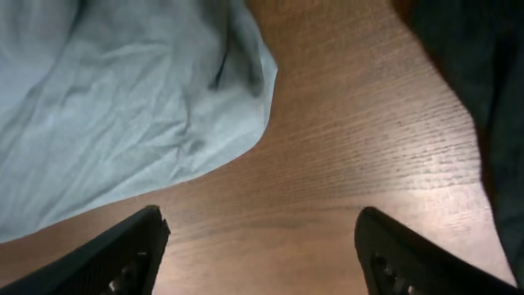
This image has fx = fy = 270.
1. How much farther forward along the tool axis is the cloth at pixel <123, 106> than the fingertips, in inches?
3.8in
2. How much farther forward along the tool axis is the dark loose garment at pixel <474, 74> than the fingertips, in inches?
2.6in
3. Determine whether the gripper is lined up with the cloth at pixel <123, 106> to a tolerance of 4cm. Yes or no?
No
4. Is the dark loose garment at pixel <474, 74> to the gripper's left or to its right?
Right
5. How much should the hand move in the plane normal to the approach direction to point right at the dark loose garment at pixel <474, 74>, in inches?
Right: 4.3in / up: 1.9in
